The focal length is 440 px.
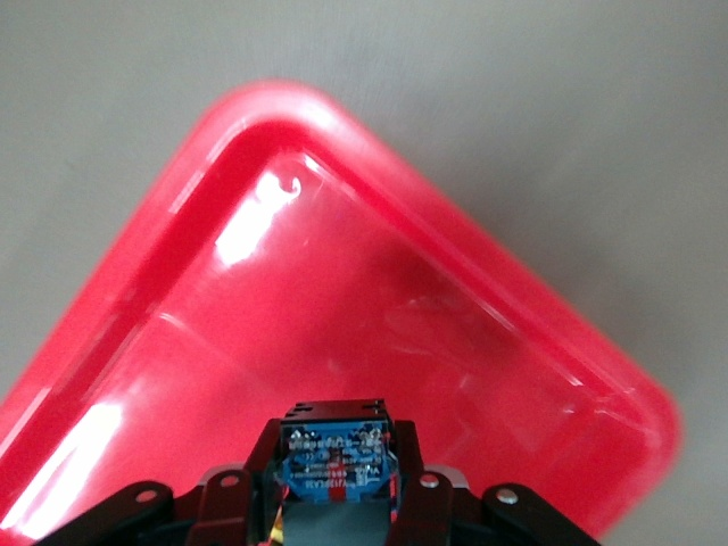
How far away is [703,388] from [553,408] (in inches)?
3.21

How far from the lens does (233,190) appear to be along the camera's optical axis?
0.191 metres

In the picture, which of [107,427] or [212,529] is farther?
[107,427]

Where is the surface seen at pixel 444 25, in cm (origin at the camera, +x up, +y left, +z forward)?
(10.7, -3.2, 18.5)

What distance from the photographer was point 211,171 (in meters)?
0.168

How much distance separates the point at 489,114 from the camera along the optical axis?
0.637ft

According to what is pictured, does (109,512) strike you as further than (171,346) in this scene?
No

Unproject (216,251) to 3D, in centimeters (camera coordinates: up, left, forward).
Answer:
(1.2, 6.9, 20.1)

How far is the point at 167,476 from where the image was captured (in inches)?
8.93

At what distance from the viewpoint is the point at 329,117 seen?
16.4 cm

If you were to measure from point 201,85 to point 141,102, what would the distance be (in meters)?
0.027

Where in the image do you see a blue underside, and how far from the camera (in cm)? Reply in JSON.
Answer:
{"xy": [336, 462], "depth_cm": 13.3}

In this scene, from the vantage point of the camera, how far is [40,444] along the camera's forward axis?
0.691 feet

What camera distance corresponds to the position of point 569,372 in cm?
22.1

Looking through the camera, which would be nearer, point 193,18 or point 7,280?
point 193,18

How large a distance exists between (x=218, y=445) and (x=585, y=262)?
0.669ft

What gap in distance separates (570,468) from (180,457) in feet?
0.668

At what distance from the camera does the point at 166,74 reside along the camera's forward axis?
185 mm
